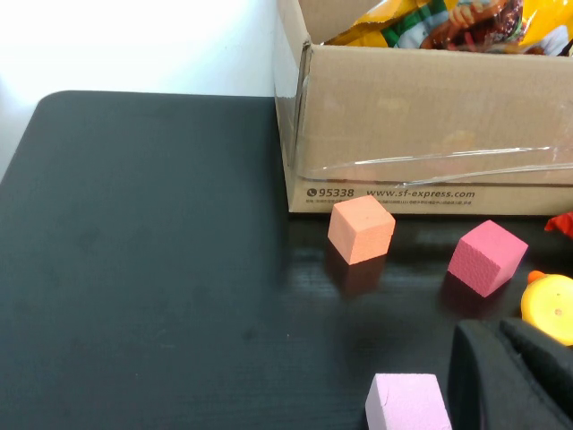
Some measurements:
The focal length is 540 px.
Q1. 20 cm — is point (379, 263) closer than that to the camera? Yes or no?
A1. No

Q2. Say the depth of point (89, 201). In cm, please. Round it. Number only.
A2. 45

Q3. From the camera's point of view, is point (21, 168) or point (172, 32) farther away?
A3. point (172, 32)

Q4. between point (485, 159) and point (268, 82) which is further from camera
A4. point (268, 82)

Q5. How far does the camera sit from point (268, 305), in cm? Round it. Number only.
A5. 38

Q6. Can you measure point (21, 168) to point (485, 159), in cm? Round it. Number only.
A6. 39

